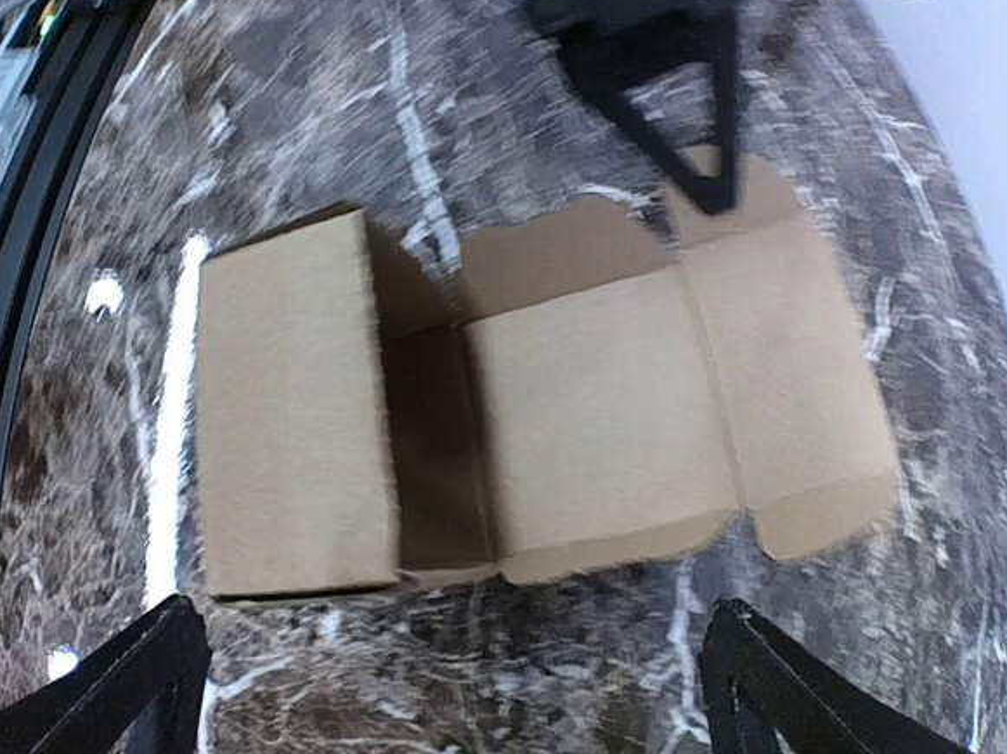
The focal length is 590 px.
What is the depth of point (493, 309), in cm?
24.7
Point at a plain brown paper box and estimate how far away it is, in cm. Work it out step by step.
Position in the image: (616, 397)
Endpoints: (525, 225), (556, 576)
Size in pixels = √((556 − 525)² + (576 − 225)²) = 352 px
Physical size ≈ 13.5 cm
Depth = focal length × physical size ÷ size in pixels = 590 × 13.5 ÷ 352 = 22.6 cm
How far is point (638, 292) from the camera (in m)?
0.23
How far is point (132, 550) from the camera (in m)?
0.23
